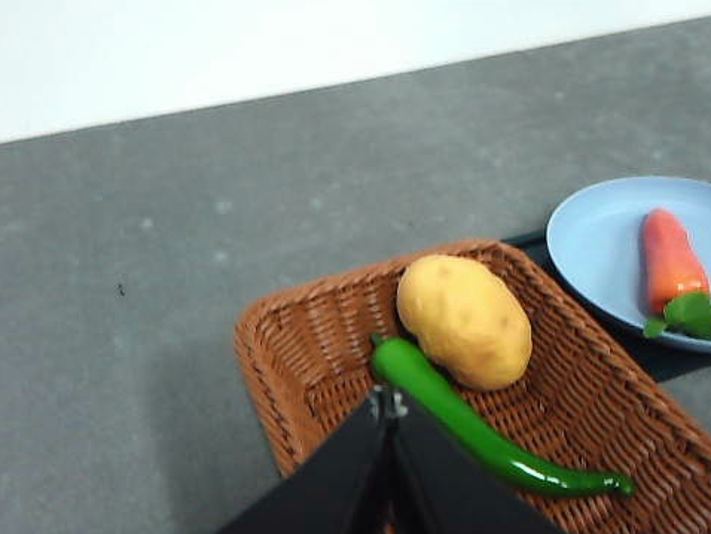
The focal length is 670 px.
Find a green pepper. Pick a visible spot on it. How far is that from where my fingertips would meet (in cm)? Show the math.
Where the fingertips would meet: pixel (393, 436), depth ~ 12.3 cm
Green pepper: pixel (400, 363), depth ~ 39.6 cm
Forward = object depth - fingertip depth = 39.6 - 12.3 = 27.3 cm
Right of the fingertips ~ 0.7 cm
Down from the fingertips ~ 2.3 cm
Distance = sqrt(forward**2 + right**2 + down**2) = sqrt(27.3**2 + 0.7**2 + 2.3**2) = 27.4 cm
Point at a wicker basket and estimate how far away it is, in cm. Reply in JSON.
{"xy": [586, 408], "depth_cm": 38.2}
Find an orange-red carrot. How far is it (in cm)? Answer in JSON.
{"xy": [676, 269], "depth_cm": 46.8}
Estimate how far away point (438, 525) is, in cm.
8.2
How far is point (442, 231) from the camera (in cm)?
57.1
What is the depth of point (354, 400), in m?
0.42
